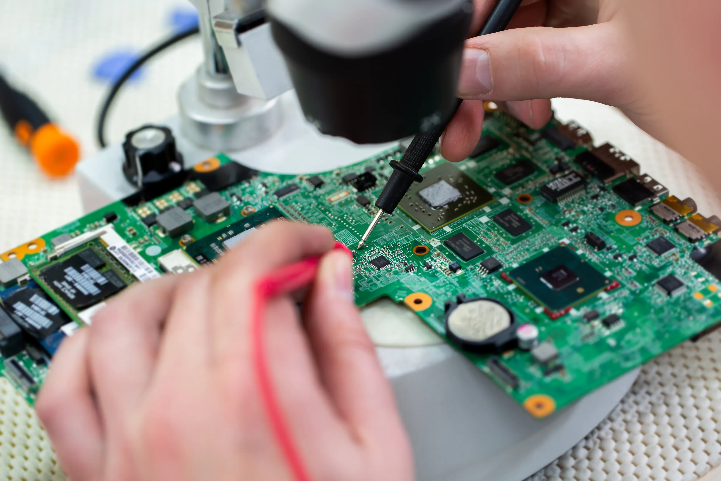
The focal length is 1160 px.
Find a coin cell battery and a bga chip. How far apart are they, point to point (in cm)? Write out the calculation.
Coin cell battery: at (481, 325), depth ≈ 34.3 cm
Bga chip: at (559, 279), depth ≈ 36.1 cm
Difference in the image plane ≈ 2.9 cm
Depth difference = 36.1 − 34.3 = 1.8 cm
Straight-line distance = √(difference in the image plane² + depth difference²) = √(2.9² + 1.8²) = 3.4 cm
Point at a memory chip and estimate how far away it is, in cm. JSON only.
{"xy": [82, 280], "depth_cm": 36.6}
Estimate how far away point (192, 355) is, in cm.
29.0
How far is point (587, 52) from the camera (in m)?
0.377
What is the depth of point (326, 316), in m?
0.308
